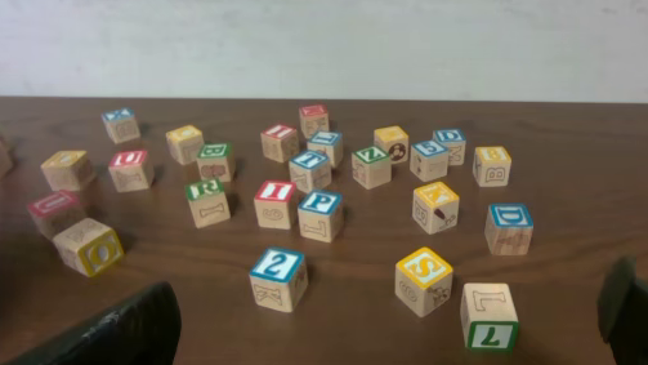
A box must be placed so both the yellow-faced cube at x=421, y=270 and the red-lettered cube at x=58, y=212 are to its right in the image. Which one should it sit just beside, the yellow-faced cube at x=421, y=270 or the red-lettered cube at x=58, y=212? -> the red-lettered cube
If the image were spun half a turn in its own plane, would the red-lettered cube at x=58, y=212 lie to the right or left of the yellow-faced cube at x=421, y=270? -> right
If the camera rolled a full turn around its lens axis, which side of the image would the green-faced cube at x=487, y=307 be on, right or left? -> right
